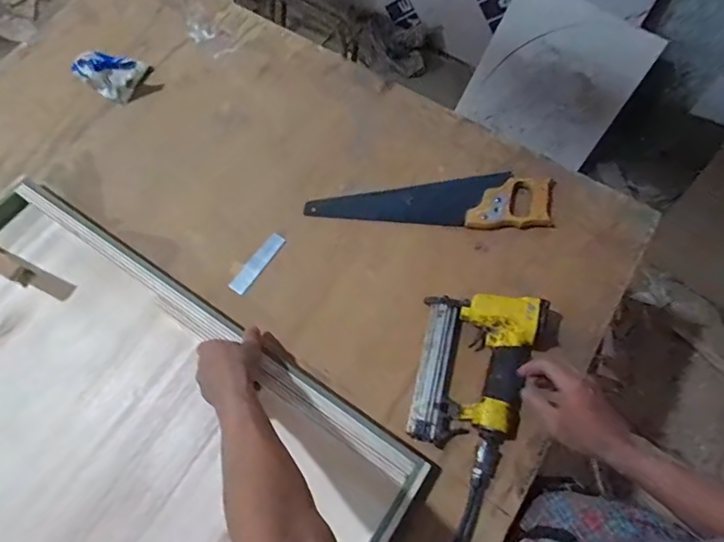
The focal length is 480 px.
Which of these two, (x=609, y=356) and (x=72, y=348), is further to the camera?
(x=609, y=356)

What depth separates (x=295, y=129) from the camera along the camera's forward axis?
87.2cm

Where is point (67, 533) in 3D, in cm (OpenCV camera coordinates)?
(-39.1, 34.8, 63.8)

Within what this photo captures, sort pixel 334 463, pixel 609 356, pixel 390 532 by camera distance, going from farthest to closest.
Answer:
1. pixel 609 356
2. pixel 334 463
3. pixel 390 532

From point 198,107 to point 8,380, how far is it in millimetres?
555

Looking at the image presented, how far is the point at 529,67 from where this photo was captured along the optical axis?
65.86 inches

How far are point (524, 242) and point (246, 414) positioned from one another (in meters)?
0.517

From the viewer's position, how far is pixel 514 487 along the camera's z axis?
0.654 metres

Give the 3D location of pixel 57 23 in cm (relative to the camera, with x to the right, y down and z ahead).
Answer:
(-63.6, -51.7, 100.3)

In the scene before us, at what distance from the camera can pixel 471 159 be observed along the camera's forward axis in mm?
848

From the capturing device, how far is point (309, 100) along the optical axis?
2.915 feet

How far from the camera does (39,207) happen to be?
794 mm

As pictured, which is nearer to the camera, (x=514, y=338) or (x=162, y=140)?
(x=514, y=338)

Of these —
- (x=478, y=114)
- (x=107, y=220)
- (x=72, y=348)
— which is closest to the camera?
(x=72, y=348)

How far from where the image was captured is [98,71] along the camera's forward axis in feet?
2.816

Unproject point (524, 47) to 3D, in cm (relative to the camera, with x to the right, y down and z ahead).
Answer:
(55.4, -76.2, 163.5)

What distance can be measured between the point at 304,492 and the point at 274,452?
47 mm

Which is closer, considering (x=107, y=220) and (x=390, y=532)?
(x=390, y=532)

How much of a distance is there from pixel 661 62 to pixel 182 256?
5.378 feet

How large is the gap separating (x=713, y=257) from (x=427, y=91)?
4.055 ft

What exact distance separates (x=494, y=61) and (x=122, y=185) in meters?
1.410

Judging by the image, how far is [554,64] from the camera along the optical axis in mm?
1626

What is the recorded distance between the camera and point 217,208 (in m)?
0.831
